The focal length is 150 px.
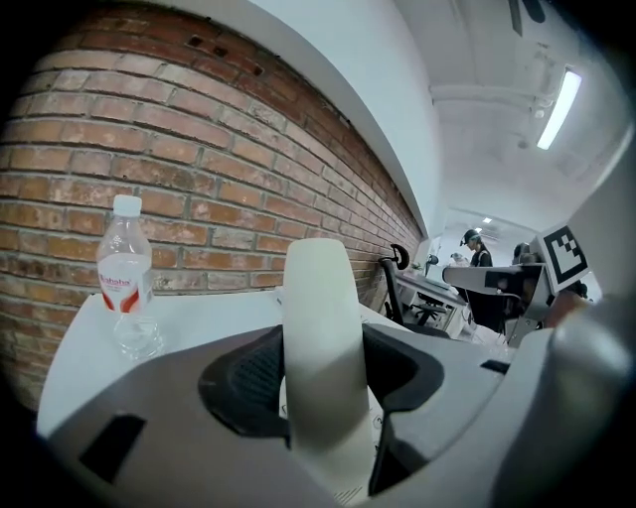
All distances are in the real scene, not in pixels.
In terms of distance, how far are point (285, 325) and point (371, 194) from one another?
845 mm

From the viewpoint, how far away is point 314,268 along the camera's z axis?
0.315ft

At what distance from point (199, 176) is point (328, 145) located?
43.7 centimetres

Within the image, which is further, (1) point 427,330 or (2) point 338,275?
(1) point 427,330

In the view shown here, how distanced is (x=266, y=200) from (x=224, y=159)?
0.509 ft

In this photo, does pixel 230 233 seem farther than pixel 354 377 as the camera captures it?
Yes

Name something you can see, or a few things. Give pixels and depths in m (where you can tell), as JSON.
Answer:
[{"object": "water bottle", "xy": [126, 278]}, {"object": "telephone handset", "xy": [324, 336], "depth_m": 0.078}]

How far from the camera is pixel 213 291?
355 mm

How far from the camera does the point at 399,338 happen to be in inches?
2.51

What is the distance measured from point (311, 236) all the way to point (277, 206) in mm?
177

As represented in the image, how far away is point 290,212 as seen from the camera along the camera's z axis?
18.29 inches

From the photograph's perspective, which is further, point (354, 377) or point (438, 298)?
point (438, 298)

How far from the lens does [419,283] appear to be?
57.33 inches

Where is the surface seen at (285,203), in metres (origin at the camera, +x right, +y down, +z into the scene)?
(-0.105, -0.152, 0.443)

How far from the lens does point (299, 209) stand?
0.49 m

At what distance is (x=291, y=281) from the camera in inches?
3.78

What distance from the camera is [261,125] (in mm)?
312

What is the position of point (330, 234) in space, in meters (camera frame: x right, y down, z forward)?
(0.045, -0.079, 0.632)
